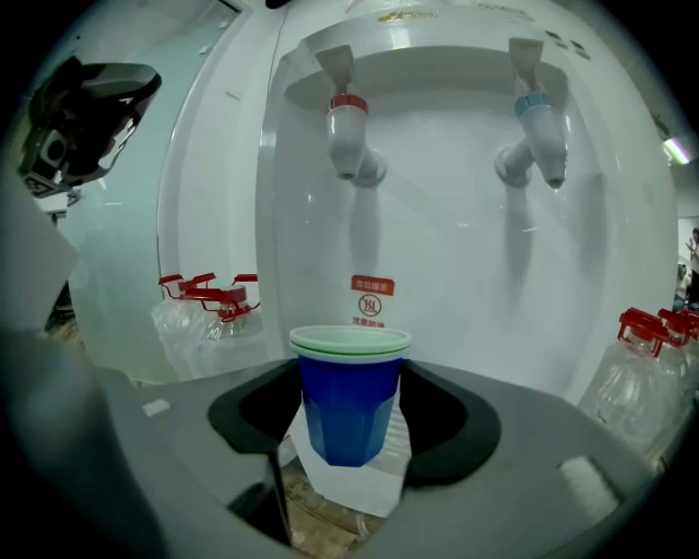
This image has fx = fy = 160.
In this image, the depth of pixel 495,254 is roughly 0.089 metres.
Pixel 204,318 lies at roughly 0.294 metres from the camera.
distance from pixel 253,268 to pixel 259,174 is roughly 0.517 metres
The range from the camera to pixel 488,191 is 0.084 metres.
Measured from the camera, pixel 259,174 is 0.128 metres away.
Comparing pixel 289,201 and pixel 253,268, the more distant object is pixel 253,268.
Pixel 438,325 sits 0.110 metres from the camera.
